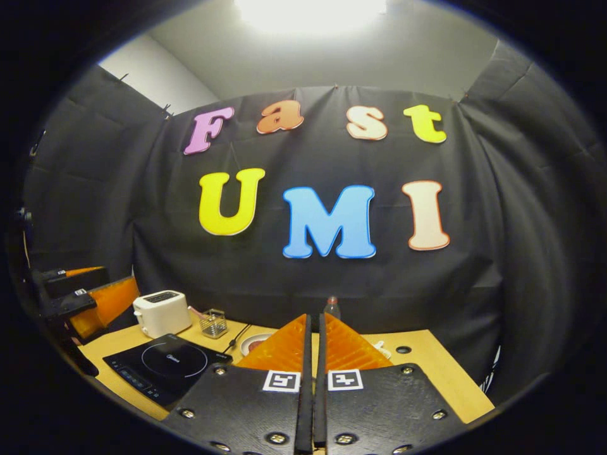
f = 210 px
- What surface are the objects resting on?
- They are resting on a light wood-coloured table in front of a black cloth backdrop.
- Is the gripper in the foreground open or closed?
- The gripper looks closed or almost closed, with its two orange fingers close together.
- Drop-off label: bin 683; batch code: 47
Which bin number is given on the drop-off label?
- The drop-off label gives bin 683.
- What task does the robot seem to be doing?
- No clear task is under way yet, as the gripper is just hovering near a table with kitchen items on it.
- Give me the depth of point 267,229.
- Depth: 79.5 centimetres.
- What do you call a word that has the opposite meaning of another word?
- It is called an antonym.
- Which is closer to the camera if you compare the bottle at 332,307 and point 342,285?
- The bottle at 332,307 is closest.
